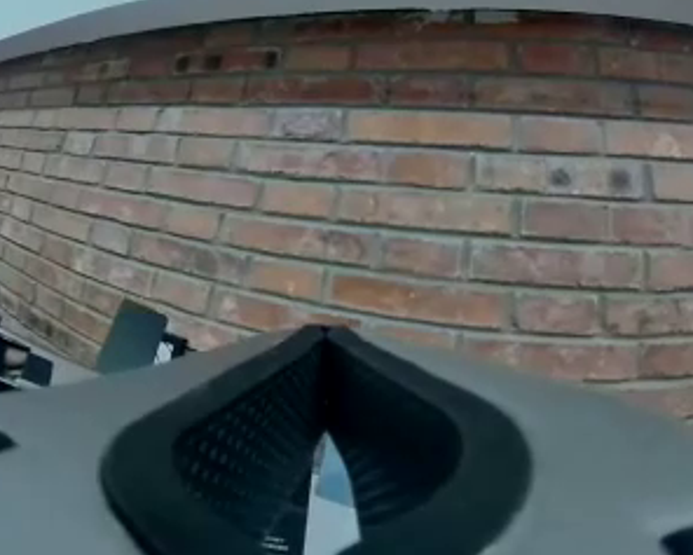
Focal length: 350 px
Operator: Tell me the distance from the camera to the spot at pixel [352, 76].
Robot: 46.4 centimetres.
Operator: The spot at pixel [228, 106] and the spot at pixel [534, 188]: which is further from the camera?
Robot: The spot at pixel [228, 106].
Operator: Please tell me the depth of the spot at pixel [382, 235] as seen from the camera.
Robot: 47.5 centimetres.
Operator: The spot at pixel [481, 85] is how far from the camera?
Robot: 42.3 centimetres.
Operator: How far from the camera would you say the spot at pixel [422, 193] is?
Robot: 45.8 centimetres.
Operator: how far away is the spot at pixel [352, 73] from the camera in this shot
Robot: 46.4 centimetres.
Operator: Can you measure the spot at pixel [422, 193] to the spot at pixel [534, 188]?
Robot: 14.8 centimetres.
